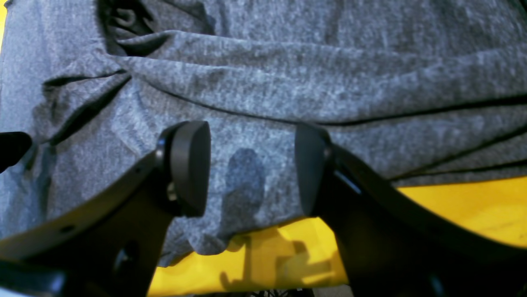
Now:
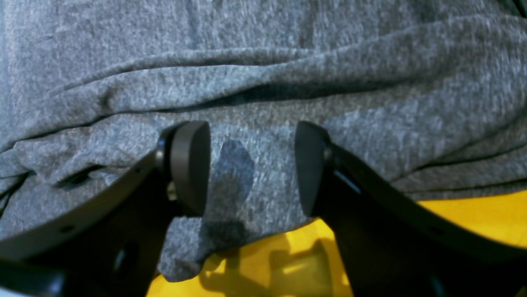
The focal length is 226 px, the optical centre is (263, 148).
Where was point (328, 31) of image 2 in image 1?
[353, 27]
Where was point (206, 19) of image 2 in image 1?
[238, 20]
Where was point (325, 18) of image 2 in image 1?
[350, 15]
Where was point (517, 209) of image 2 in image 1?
out of view
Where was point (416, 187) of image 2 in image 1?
[440, 173]
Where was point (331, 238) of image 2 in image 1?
hidden
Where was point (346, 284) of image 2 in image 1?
hidden
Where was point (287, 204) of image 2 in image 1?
hidden
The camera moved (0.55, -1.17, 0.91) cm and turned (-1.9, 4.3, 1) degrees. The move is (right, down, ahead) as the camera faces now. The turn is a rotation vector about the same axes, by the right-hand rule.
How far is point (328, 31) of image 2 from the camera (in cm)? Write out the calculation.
Match in image 1: (353, 27)
Lens distortion: small
Without the rotation = (353, 27) rotated by (1.9, -4.3, -1) degrees = (333, 19)
Parallax in y = 19 - 31 = -12 px
Pixels from centre = 19 - 148 = -129 px
Depth = (focal length · move down - pixels from centre · move ahead) / parallax = (226 · (-1.17) - (-129) · 0.91) / (-12) = (-264.42 - (-117.39)) / (-12) = -147.03 / (-12) = 12.3 cm
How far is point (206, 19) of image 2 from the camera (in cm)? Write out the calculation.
Match in image 1: (238, 20)
Lens distortion: small
Without the rotation = (238, 20) rotated by (1.9, -4.3, -1) degrees = (218, 9)
Parallax in x = 218 - 206 = 12 px
Pixels from centre = 218 - 263 = -45 px
Depth = (focal length · move right - pixels from centre · move ahead) / parallax = (226 · 0.55 - (-45) · 0.91) / 12 = (124.3 - (-40.95)) / 12 = 165.25 / 12 = 13.8 cm
